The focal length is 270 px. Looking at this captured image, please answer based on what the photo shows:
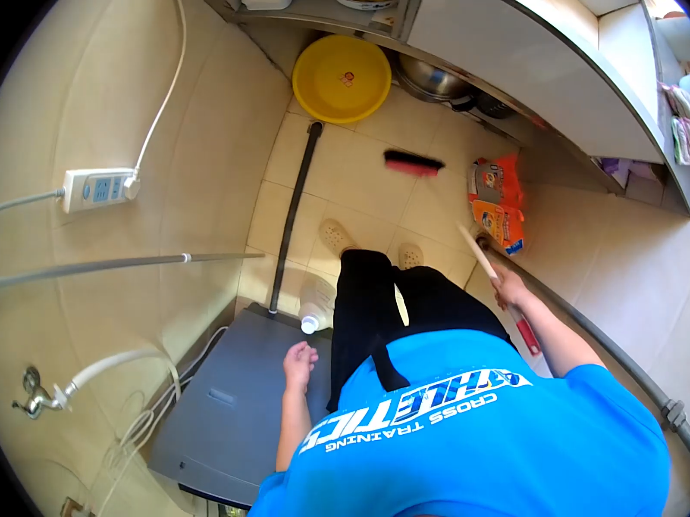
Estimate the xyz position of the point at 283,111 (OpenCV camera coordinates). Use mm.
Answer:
(-259, -598, 945)

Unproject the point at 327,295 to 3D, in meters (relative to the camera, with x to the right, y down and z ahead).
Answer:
(-0.068, 0.144, 1.027)

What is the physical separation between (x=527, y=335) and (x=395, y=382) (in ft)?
0.982

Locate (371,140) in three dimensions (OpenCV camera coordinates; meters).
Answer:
(0.097, -0.474, 0.984)

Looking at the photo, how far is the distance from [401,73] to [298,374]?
0.904m

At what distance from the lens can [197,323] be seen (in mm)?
835

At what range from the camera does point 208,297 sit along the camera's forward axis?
3.055ft

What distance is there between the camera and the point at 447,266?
3.530 ft

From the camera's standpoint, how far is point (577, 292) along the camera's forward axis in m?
0.477

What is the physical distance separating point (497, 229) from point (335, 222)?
2.040 feet

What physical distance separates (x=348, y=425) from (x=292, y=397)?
28.9 centimetres

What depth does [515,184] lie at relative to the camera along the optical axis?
2.134 ft

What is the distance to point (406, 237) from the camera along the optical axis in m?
1.063

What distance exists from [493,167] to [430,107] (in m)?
0.374

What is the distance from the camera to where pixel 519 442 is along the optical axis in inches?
4.82

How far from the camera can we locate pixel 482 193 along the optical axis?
87.9cm

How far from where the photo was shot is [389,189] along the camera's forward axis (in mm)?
1024

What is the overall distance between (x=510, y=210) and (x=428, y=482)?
813mm
